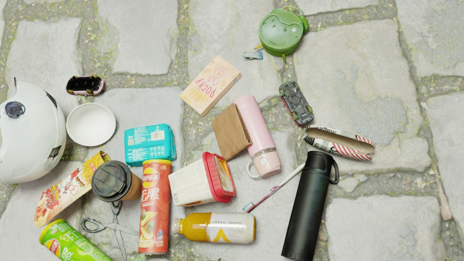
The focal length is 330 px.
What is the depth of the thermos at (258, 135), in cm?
81.4
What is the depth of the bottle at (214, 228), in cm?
75.8
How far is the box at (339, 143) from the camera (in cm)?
78.3
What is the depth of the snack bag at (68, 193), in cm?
82.7
